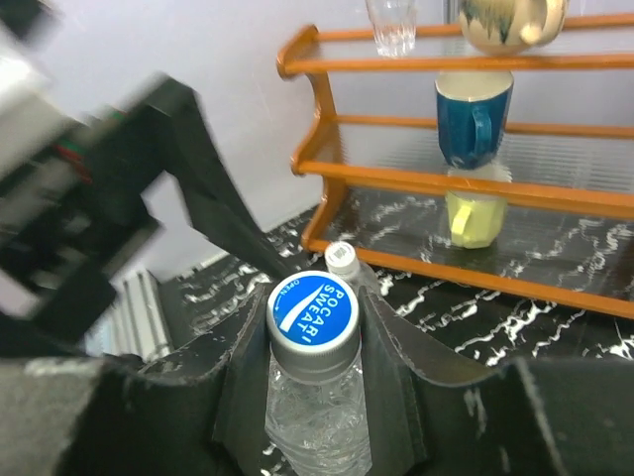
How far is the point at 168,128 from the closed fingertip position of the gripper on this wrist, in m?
0.10

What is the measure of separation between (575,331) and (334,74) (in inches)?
20.50

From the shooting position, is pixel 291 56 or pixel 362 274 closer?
pixel 362 274

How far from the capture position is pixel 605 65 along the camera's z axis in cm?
35.8

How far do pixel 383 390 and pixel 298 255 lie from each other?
59.2 centimetres

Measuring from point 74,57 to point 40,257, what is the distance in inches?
18.15

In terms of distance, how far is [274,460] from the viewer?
46.9cm

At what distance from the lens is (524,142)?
1.672ft

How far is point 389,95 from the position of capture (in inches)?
28.50

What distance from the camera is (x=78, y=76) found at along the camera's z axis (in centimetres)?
51.0

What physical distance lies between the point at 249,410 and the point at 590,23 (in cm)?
51.0

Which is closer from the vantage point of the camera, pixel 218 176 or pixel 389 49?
pixel 218 176

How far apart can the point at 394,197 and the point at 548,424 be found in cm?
69.8

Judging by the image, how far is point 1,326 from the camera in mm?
147

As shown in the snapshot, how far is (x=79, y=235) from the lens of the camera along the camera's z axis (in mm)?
174

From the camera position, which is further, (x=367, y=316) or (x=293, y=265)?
(x=293, y=265)

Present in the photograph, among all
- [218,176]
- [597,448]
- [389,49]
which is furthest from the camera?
[389,49]

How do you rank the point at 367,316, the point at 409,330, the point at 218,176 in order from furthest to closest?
the point at 218,176 > the point at 367,316 > the point at 409,330

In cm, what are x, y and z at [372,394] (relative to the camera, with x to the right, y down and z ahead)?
(1.5, 4.2, 10.8)

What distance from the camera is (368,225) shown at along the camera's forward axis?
0.68 m

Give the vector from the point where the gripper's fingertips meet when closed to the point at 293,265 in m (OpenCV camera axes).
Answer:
(-0.045, 0.020, 0.518)

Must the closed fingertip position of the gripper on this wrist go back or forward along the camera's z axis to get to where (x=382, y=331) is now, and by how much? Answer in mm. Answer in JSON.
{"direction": "back", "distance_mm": 52}

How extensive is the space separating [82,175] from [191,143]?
0.161 ft

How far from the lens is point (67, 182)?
0.534ft

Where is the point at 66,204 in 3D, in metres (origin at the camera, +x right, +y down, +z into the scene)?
(-0.109, -0.016, 0.165)

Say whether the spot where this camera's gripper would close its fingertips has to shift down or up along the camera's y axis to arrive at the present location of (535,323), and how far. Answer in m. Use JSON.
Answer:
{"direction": "down", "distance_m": 0.088}

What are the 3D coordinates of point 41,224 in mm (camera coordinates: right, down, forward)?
(-116, -7, 158)
